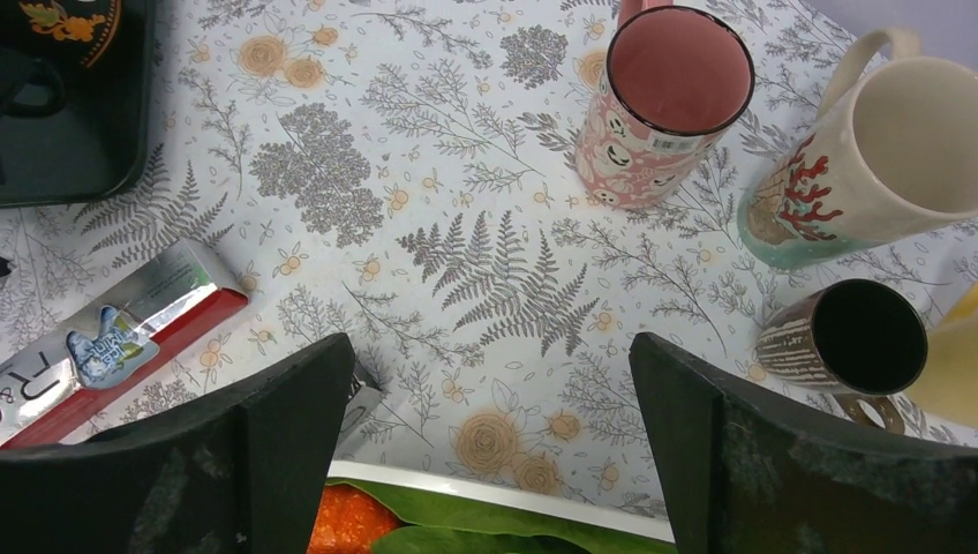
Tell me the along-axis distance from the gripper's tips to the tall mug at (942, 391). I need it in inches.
2.8 in
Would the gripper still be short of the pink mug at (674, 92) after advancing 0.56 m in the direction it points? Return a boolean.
false
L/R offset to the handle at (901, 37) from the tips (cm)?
23.4 cm right
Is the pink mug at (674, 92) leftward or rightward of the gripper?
right
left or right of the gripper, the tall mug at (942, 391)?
right
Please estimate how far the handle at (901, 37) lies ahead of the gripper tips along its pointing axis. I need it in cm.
20.8 cm
